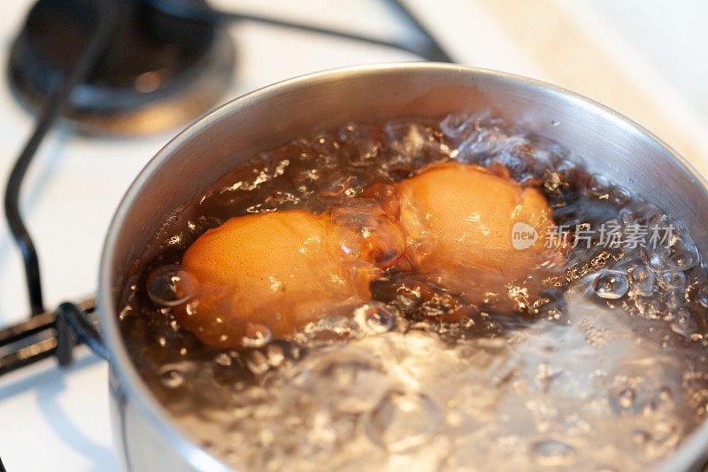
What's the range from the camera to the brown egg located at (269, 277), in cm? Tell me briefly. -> Its depth is about 27.6 cm.
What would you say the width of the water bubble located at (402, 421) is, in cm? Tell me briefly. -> That'd be about 1.7 cm.
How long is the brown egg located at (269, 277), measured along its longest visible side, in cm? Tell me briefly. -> That's around 5.2 cm.
